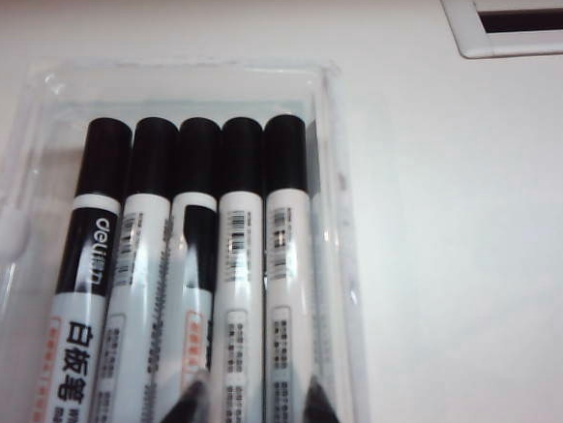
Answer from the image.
- How far is the point at (537,259) to the point at (388,233)? Report lengths in m. Answer in a sentence.
- The point at (537,259) and the point at (388,233) are 0.053 metres apart.
- Distance of the packaging box located at (331,103) from the lens? Report lengths in m. Answer in a sentence.
- The camera's distance to the packaging box located at (331,103) comes out to 0.185 metres.
- Which of the black marker located at (287,229) and the point at (0,164) is at the greater distance from the camera? Answer in a sentence.
- In this photo, of the black marker located at (287,229) and the point at (0,164), the more distant one is the point at (0,164).
- Going by depth from the camera, is the point at (394,379) the nearer one relative to the point at (467,219)? (Y/N)
- Y
- How far back from the lens is the point at (547,233)? Report lengths in m. Answer in a sentence.
- The point at (547,233) lies at roughly 0.157 metres from the camera.
- Judging from the image, how far is the black marker located at (287,229) from the packaging box located at (331,103)? Report lengths in m. Answer in a sentence.
- The estimated distance from the packaging box located at (331,103) to the black marker located at (287,229) is 0.071 metres.
- Tell me how far into the scene the point at (537,259) sits, measured from the camera. Report lengths in m. Answer in a sentence.
- The point at (537,259) is at a depth of 0.153 metres.
